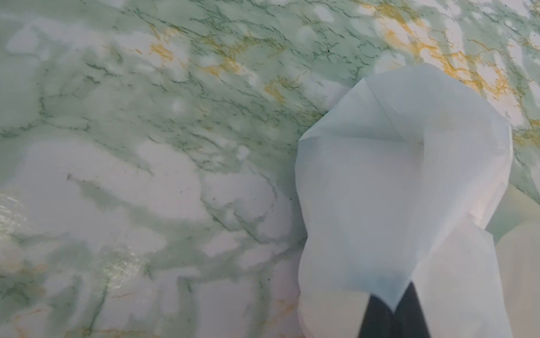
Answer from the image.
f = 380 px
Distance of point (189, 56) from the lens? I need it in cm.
From the viewpoint of this photo, point (189, 56) is 25.6 cm away.
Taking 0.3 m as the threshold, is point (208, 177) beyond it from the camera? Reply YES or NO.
NO.
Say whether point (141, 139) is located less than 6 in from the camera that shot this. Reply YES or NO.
NO.
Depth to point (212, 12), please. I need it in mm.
The camera is separated from point (212, 12) by 264 mm.
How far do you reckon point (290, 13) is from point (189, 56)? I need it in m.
The distance separating point (290, 13) and point (189, 56) is roughly 0.080 m.
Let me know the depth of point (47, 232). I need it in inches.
Relative to the camera, point (47, 232) sits at a depth of 8.9 in.
